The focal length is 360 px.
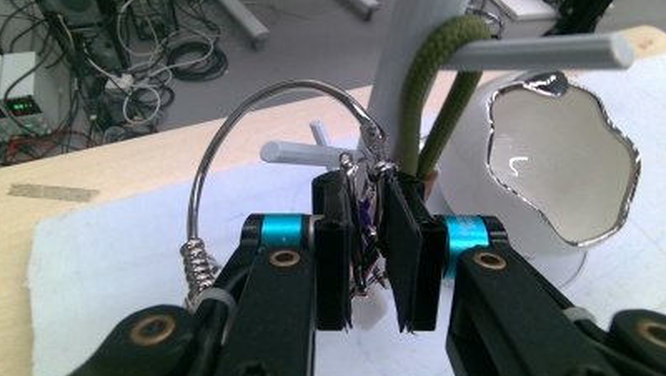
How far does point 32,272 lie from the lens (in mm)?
241

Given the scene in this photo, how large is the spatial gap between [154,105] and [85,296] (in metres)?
1.106

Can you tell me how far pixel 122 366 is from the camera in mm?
49

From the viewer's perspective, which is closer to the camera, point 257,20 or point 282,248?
point 282,248

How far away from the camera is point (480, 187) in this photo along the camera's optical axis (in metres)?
0.228

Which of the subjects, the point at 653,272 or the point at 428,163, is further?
the point at 653,272

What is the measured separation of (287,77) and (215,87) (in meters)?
0.270

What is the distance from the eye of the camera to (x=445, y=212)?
11.46 inches

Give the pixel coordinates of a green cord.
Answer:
(417,87)

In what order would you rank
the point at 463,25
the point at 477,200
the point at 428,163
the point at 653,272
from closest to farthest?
1. the point at 463,25
2. the point at 428,163
3. the point at 477,200
4. the point at 653,272

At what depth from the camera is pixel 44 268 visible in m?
0.243

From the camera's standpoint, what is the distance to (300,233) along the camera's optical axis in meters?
0.085

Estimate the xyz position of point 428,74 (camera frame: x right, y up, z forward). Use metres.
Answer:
(0.028, 0.033, 0.104)

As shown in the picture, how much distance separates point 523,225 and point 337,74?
1313 millimetres

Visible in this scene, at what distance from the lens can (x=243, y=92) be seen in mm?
1310

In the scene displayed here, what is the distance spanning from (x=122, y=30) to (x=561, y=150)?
4.710ft

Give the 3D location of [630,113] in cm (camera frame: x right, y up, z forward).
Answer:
(35.5, 8.9, 43.0)

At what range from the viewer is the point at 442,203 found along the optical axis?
0.296 metres
